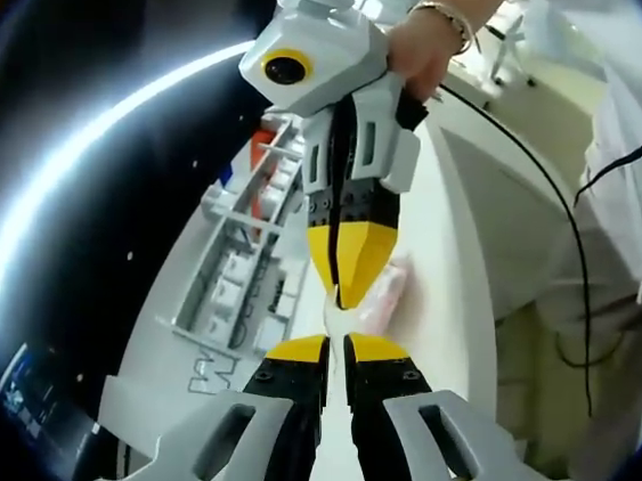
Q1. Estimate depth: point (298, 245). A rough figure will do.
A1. 1.6 m

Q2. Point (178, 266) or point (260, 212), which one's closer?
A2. Point (178, 266)

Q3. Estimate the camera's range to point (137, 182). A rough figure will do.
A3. 2.0 m

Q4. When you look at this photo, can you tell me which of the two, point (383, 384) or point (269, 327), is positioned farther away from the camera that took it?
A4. Point (269, 327)

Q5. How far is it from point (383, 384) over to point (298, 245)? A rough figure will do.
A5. 1.6 m

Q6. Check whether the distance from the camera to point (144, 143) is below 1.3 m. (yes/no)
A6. No

